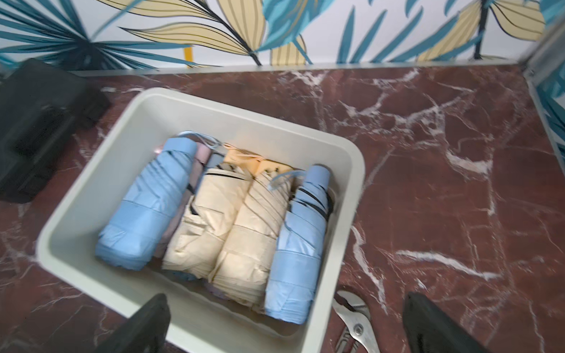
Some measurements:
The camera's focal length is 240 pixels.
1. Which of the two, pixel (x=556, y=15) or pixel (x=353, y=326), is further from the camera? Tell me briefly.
Between pixel (x=556, y=15) and pixel (x=353, y=326), the greater distance from the camera belongs to pixel (x=556, y=15).
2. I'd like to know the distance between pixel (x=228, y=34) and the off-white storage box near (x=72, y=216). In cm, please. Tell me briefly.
The Euclidean distance from pixel (x=228, y=34) to the off-white storage box near (x=72, y=216) measures 38.1 centimetres.
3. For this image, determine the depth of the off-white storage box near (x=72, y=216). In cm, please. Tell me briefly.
In camera coordinates, the off-white storage box near (x=72, y=216) has a depth of 26.9 centimetres.
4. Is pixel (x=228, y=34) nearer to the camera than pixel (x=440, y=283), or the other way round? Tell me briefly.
Between pixel (x=228, y=34) and pixel (x=440, y=283), the nearer to the camera turns out to be pixel (x=440, y=283).
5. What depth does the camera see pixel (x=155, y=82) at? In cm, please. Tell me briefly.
The distance between the lens and pixel (x=155, y=82) is 52.0 centimetres.
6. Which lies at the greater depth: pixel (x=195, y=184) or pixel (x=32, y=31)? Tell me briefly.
Looking at pixel (x=195, y=184) and pixel (x=32, y=31), the one further back is pixel (x=32, y=31).
